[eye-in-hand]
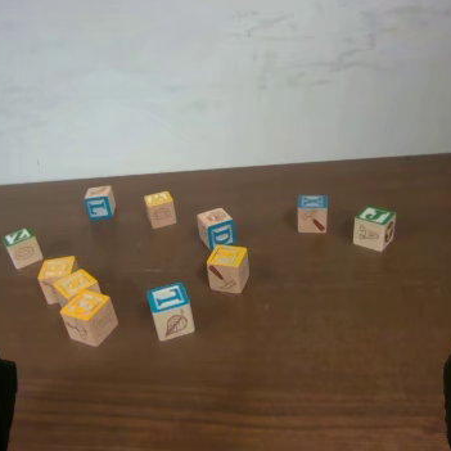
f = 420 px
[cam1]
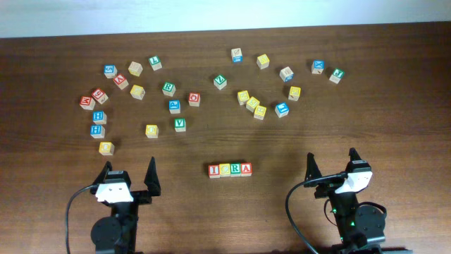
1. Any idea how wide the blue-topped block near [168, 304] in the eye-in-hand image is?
3.1 cm
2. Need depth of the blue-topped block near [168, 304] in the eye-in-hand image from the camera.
33.2 cm
